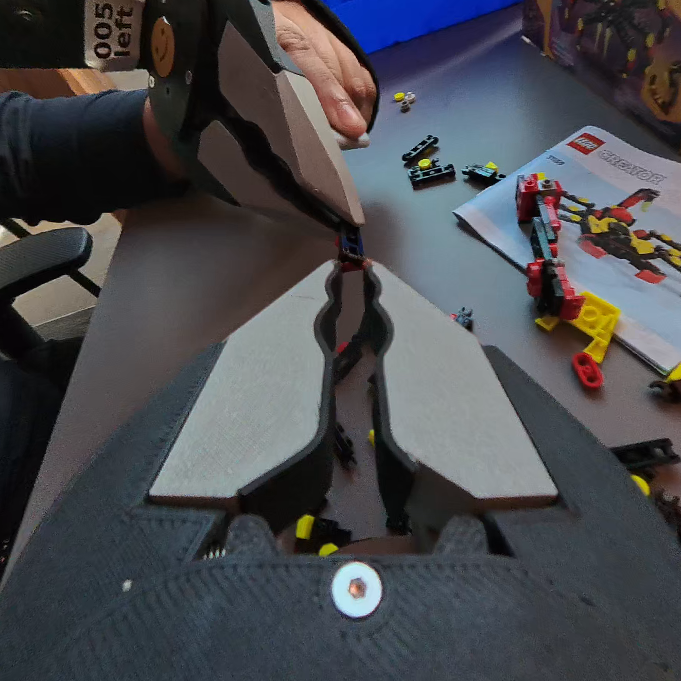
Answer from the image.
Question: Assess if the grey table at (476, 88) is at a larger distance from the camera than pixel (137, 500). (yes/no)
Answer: Yes.

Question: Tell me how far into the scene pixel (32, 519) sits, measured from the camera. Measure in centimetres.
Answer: 22.3 cm.

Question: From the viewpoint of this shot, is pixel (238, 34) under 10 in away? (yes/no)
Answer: Yes.

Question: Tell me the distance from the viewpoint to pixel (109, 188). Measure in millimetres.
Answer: 345 mm.

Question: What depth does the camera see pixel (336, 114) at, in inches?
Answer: 6.7 in.

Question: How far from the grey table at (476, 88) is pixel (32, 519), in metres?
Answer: 0.396 m.

